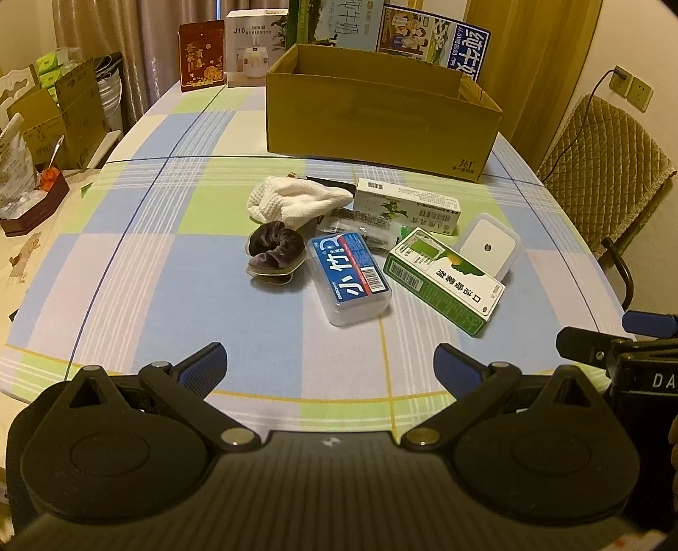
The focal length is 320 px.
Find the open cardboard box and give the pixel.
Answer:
(382, 115)

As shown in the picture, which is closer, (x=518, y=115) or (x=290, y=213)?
(x=290, y=213)

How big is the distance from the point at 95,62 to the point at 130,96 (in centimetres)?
31.7

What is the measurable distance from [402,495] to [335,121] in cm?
43.0

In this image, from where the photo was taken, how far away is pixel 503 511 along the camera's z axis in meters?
0.035

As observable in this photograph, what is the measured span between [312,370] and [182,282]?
0.152 m

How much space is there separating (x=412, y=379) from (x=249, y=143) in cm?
41.3

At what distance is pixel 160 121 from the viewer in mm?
502

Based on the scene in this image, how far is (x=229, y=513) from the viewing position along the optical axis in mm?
38

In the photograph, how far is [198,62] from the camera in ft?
1.840

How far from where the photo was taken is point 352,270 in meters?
0.276

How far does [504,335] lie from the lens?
28.0 centimetres

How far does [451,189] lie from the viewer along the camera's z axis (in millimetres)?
437

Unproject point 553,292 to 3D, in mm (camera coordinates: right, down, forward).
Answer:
(279, 30, 324)

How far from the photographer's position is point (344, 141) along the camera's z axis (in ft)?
1.394

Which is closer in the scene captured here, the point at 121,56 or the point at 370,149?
the point at 370,149

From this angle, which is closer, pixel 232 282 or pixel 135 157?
pixel 232 282

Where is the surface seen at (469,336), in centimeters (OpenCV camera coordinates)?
(13.4, 6.6, 27.7)
